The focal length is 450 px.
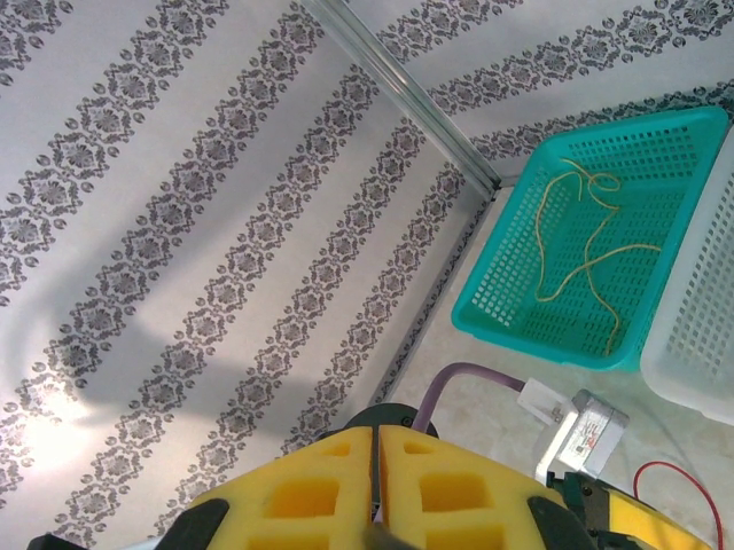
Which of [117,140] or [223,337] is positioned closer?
[117,140]

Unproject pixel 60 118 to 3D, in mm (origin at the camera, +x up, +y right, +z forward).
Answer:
(209, -398, 578)

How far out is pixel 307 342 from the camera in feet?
2.65

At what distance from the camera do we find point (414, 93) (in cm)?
83.1

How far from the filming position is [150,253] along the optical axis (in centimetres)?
65.5

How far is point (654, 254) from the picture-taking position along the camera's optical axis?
58.8cm

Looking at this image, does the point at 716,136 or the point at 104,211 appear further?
the point at 104,211

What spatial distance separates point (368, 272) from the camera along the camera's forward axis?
2.814 feet

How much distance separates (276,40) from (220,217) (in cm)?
29.5

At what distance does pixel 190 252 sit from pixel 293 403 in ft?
1.05

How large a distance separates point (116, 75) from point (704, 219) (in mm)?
737

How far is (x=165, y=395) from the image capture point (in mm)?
690

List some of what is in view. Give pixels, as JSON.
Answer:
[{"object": "yellow cable", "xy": [585, 253]}]

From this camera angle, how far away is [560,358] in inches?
19.69

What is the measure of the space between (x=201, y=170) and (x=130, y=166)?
9.6cm

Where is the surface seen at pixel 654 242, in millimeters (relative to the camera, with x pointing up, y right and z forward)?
(50, 384, 598)

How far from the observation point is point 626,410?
521 mm

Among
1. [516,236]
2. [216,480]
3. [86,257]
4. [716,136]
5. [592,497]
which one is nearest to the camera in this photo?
[592,497]
